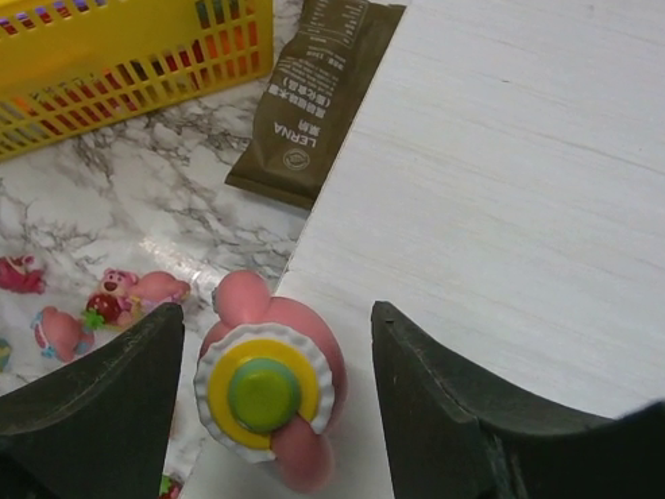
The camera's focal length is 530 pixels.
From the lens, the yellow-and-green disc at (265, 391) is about 0.118 meters away.
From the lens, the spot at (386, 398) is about 0.123 meters away.
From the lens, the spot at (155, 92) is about 0.575 meters away.
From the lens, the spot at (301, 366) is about 0.122 meters away.
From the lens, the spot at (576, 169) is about 0.198 meters away.
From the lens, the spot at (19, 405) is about 0.075 meters away.
